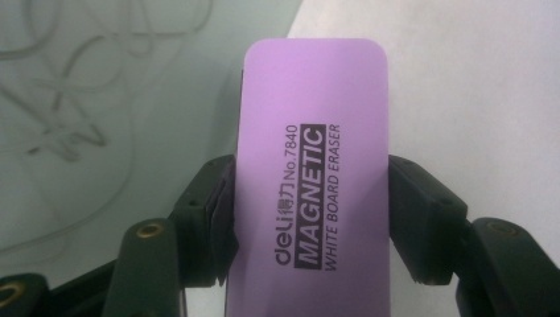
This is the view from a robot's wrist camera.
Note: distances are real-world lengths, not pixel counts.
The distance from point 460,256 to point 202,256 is 6 centimetres.
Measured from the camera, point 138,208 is 10 centimetres away.
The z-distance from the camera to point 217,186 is 8 centimetres.
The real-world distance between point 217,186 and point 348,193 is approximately 4 centimetres.
